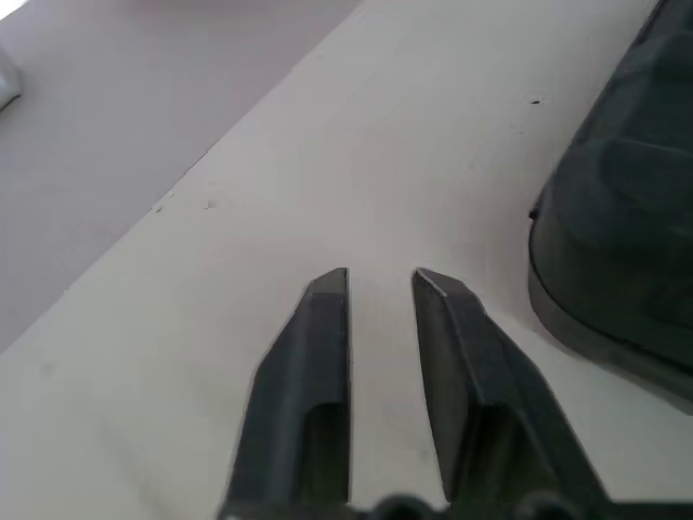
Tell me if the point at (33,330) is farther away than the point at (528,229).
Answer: Yes.
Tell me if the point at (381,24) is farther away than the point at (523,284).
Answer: Yes.
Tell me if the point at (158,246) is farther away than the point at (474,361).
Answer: Yes.
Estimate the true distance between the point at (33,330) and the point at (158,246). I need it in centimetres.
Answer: 6.8 cm.
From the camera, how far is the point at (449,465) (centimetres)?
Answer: 6.9 cm.
